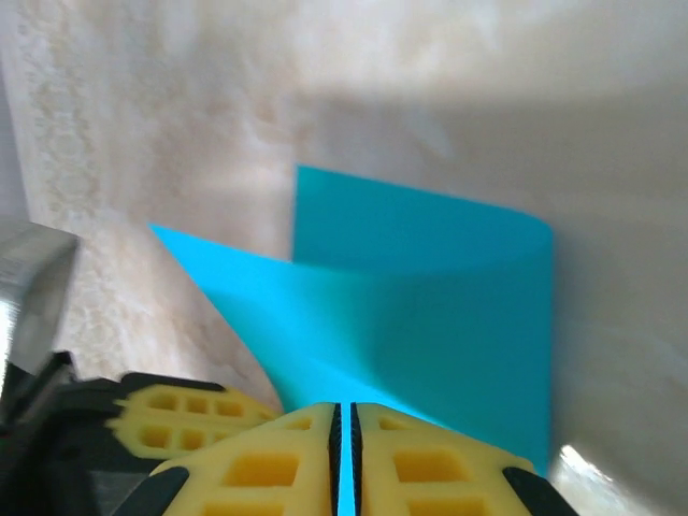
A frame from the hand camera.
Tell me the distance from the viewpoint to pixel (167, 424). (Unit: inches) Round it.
roughly 6 inches
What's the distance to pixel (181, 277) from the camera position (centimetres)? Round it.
roughly 22 centimetres
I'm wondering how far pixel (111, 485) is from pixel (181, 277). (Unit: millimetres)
roughly 120 millimetres
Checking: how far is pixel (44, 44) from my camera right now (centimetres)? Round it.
roughly 35 centimetres
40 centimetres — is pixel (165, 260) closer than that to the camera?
yes
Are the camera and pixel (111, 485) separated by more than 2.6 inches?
yes
